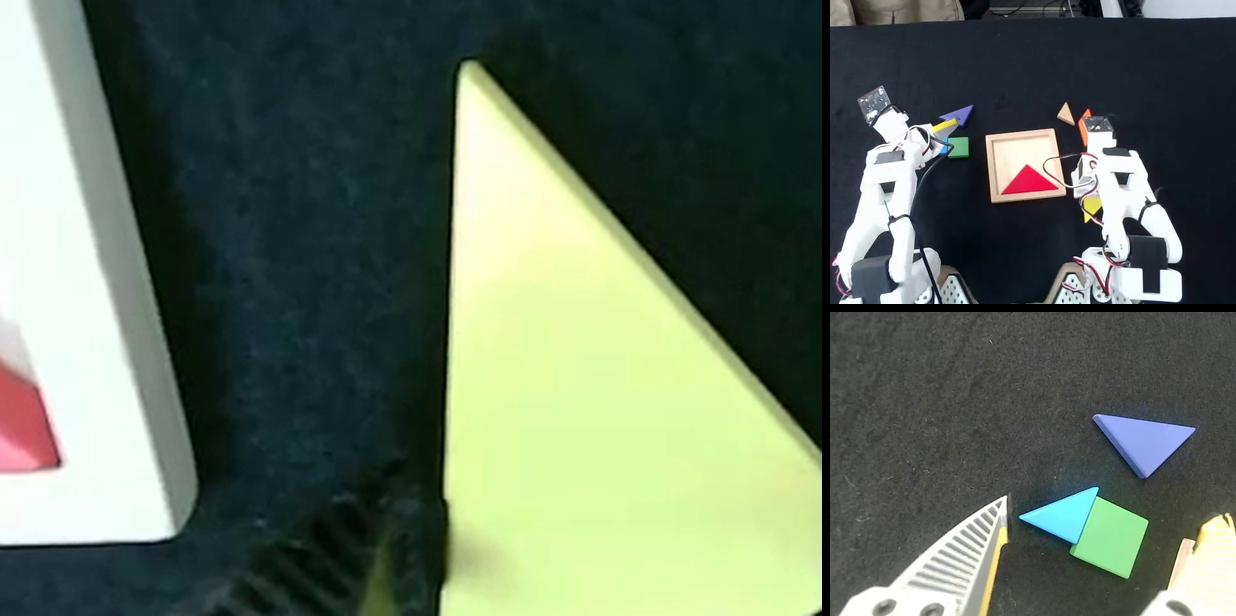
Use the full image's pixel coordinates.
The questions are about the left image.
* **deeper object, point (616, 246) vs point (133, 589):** Point (133, 589)
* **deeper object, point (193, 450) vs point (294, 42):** Point (193, 450)
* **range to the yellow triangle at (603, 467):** 0.109 m
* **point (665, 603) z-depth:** 0.114 m
